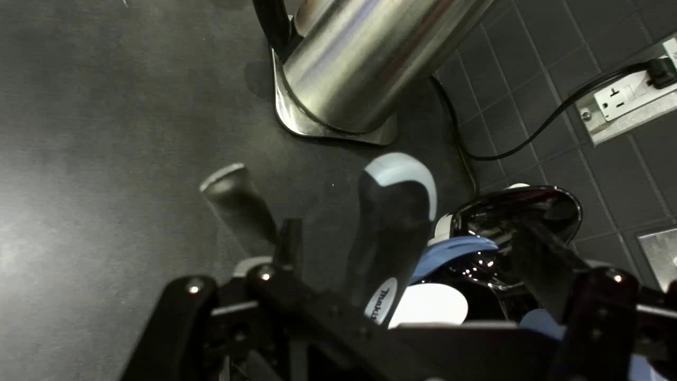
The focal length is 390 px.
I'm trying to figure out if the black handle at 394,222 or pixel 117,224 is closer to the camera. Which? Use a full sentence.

Weighing the black handle at 394,222 against pixel 117,224 for camera distance, the nearer is the black handle at 394,222.

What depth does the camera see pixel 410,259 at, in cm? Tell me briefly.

The range from the camera to pixel 410,259 is 18.6 centimeters.

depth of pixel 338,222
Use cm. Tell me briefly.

In camera coordinates, pixel 338,222 has a depth of 42.1 centimeters.

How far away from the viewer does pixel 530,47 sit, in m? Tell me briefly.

Looking through the camera, pixel 530,47 is about 0.450 meters away.

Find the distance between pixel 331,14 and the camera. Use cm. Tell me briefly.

Pixel 331,14 sits 34.1 centimeters from the camera.

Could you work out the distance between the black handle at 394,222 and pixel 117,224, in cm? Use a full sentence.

The Euclidean distance from the black handle at 394,222 to pixel 117,224 measures 24.8 centimeters.

